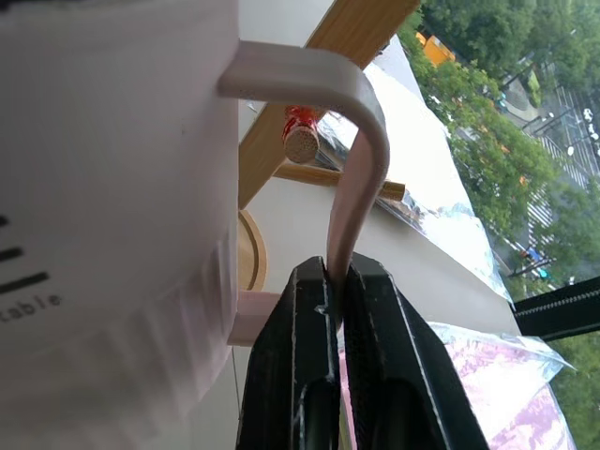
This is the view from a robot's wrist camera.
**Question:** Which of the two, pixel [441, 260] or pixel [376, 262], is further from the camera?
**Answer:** pixel [441, 260]

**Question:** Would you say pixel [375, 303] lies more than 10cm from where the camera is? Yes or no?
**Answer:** no

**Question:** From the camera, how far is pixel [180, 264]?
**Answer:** 7.5cm

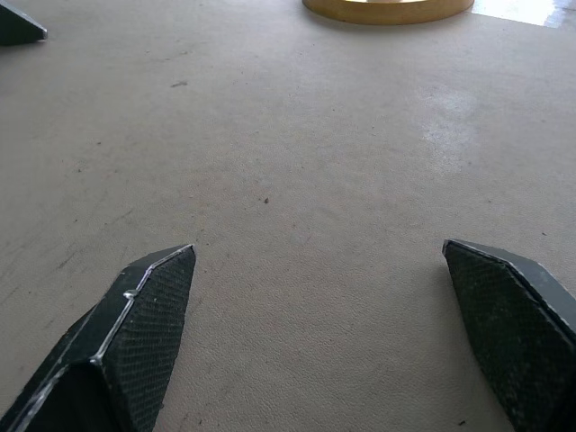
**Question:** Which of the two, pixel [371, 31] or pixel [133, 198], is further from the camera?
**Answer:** pixel [371, 31]

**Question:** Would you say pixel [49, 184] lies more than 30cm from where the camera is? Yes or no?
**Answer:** no

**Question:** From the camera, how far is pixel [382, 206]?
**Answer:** 12.2cm

